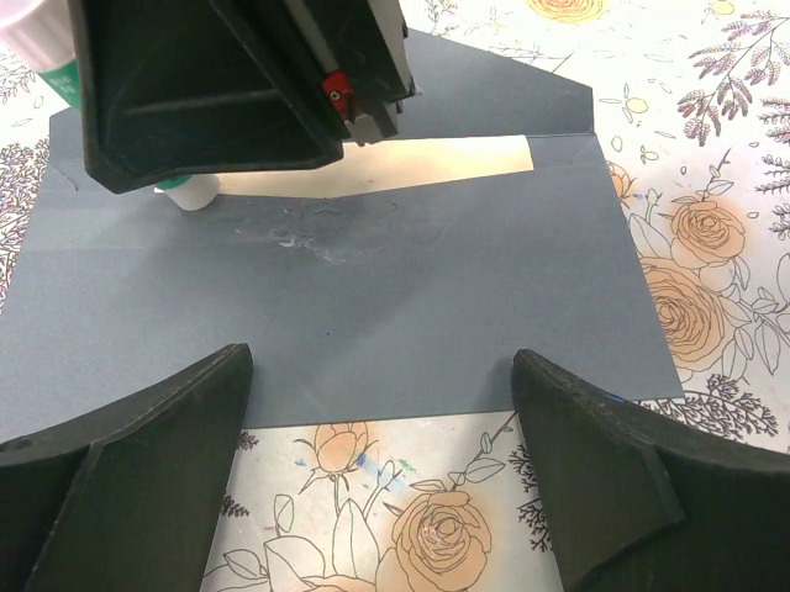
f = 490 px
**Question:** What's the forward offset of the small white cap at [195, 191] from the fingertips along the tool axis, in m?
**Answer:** 0.054 m.

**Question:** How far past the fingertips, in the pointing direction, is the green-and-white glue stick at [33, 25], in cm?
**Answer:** 3.6 cm.

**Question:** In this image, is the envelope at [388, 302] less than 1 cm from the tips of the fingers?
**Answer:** No.

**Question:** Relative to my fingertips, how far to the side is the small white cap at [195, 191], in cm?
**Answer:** Left by 6.5 cm.

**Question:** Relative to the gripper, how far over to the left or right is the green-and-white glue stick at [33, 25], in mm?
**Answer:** Left by 79 mm.

